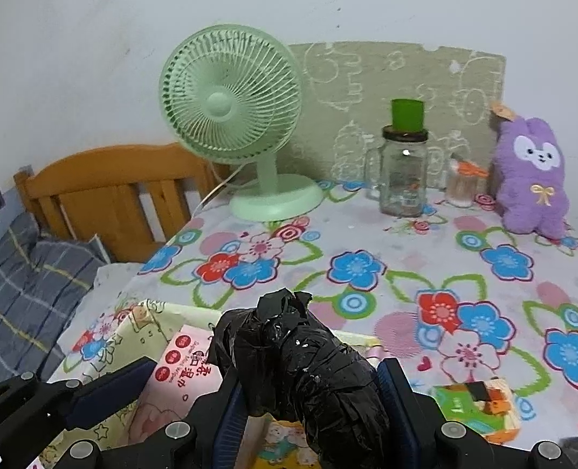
Of the pair the spot at (205,457) and the small packet near (480,410), the one farther out is the small packet near (480,410).
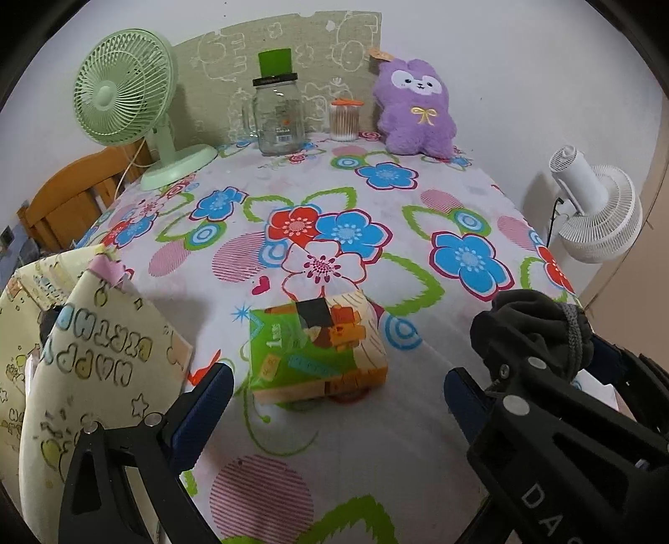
Of the pair the soft tissue pack near (317,347) and the cotton-swab jar near (344,119), the one farther out is the cotton-swab jar.
